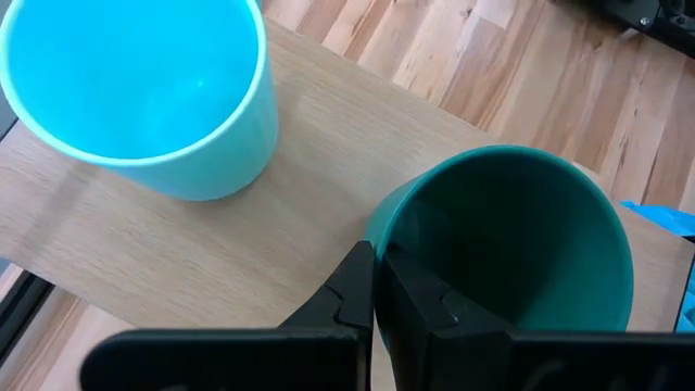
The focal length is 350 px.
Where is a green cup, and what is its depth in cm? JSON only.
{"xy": [503, 218], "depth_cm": 14.4}
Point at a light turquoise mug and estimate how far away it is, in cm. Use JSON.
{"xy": [136, 79], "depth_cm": 17.9}
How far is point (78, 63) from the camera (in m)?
0.142
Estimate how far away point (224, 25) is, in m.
0.157
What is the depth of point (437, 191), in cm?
15.8
